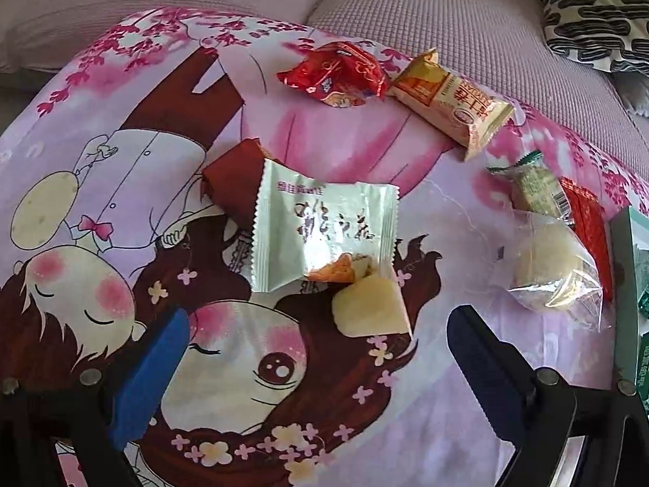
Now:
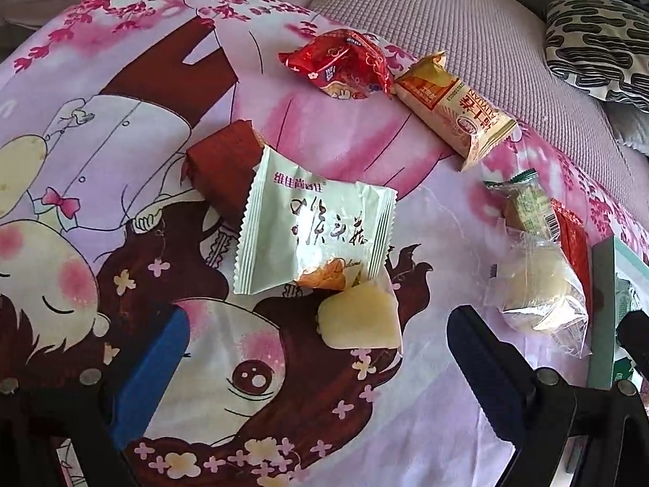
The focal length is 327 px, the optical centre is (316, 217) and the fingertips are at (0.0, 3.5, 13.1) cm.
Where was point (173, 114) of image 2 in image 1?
[188, 140]
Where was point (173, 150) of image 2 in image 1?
[191, 172]
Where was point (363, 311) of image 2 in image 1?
[370, 300]
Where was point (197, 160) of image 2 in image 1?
[212, 179]
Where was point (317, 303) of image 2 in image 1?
[331, 296]
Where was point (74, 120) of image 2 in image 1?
[100, 154]
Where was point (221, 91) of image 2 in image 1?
[229, 114]
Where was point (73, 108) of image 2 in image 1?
[97, 144]
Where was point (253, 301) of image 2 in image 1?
[273, 299]
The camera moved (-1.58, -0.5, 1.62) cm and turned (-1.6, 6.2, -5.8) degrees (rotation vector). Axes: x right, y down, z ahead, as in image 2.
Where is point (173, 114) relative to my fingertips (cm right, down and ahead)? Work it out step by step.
Same point in image 1: (188, 140)
Lens distortion: too large to triangulate
Estimated depth ≈ 18.2 cm
Right of the camera ≈ -8.9 cm
Down from the camera ≈ -6.4 cm
Offset = (right, down, depth) - fingertips = (-8.9, -6.4, 18.2) - (0.0, 3.5, 13.1) = (-8.9, -9.9, 5.1) cm
If I closed now, would that point be between the fingertips? no
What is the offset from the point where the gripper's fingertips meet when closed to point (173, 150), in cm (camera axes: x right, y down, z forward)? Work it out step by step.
Same point in image 1: (191, 172)
Lens distortion: too large to triangulate
Estimated depth ≈ 17.4 cm
Right of the camera ≈ -8.3 cm
Down from the camera ≈ -3.9 cm
Offset = (right, down, depth) - fingertips = (-8.3, -3.9, 17.4) - (0.0, 3.5, 13.1) = (-8.3, -7.4, 4.3) cm
If I closed now, would that point be between the fingertips? no
